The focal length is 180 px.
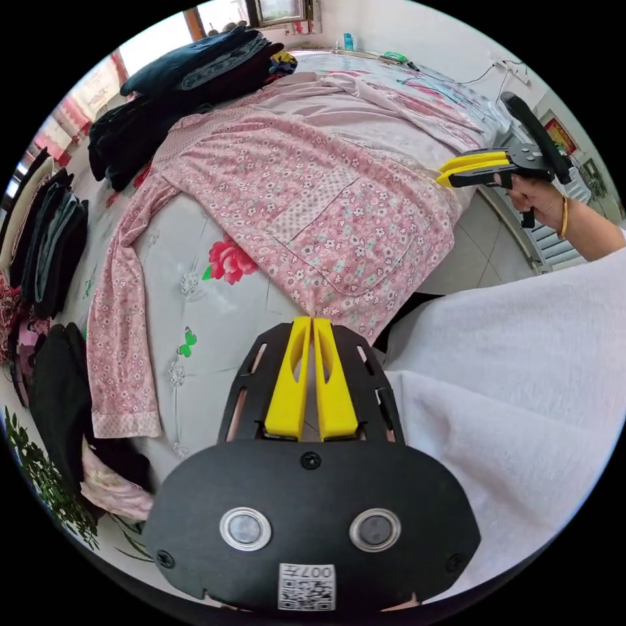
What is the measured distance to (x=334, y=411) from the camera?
6.6cm

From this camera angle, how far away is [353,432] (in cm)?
6.1

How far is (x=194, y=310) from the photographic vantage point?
0.21 meters

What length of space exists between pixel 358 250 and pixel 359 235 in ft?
0.07

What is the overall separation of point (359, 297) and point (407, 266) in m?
0.08

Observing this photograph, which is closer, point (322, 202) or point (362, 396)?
point (362, 396)

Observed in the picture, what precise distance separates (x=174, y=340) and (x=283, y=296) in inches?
6.38

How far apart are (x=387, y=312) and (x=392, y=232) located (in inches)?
4.06

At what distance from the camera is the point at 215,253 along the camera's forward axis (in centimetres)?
21.2

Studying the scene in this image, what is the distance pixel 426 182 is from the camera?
20.8cm

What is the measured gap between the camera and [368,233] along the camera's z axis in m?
0.21

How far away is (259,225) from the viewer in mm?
212

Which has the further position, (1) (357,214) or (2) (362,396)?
(1) (357,214)

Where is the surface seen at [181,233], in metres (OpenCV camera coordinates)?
(-0.202, -0.127, 0.217)

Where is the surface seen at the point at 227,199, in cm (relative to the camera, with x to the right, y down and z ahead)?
(-12.7, -17.1, 21.5)

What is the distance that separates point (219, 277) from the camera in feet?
0.69

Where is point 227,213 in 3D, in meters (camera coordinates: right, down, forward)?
(-0.121, -0.144, 0.214)

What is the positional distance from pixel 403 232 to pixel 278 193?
0.17m

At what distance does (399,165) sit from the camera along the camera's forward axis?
0.689ft

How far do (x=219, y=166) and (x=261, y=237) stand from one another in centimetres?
16.8
